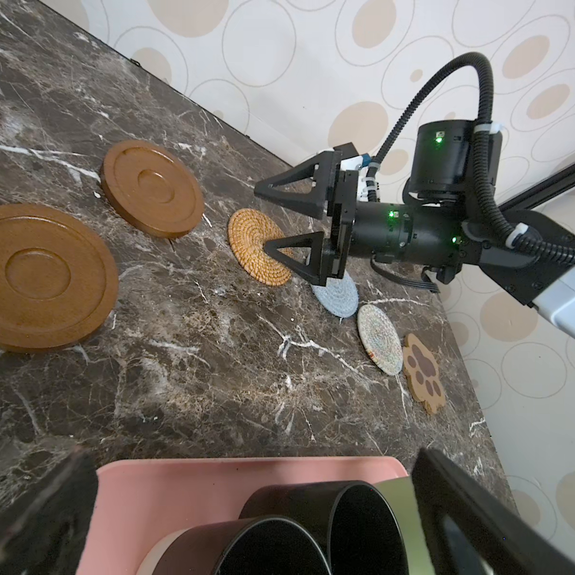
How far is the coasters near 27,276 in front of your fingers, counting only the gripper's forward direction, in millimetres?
about 154 mm
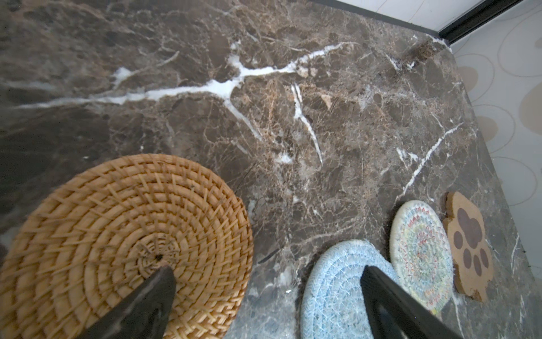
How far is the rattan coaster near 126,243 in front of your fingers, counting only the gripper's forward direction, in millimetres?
about 8 mm
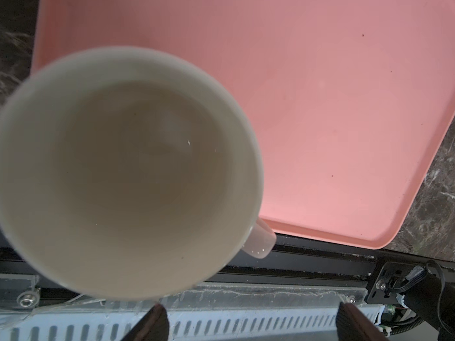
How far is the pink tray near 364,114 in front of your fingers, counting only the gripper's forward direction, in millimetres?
about 174 mm
